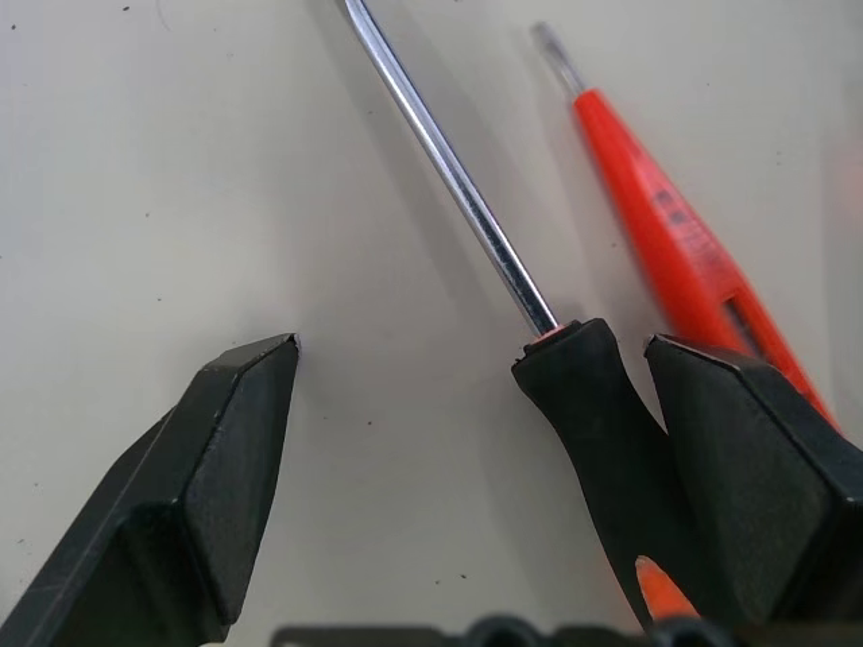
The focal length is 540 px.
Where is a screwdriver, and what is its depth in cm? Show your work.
Pixel: (708, 299)
Edge pixels: (638, 257), (699, 218)
Size in pixels = √((699 - 638)² + (257 - 218)²) = 72 px
Actual size ≈ 1.4 cm
Depth = focal length × actual size / size in pixels = 540 × 1.4 / 72 = 10.5 cm
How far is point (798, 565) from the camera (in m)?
0.062
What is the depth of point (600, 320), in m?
0.093
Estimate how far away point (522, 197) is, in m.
0.113
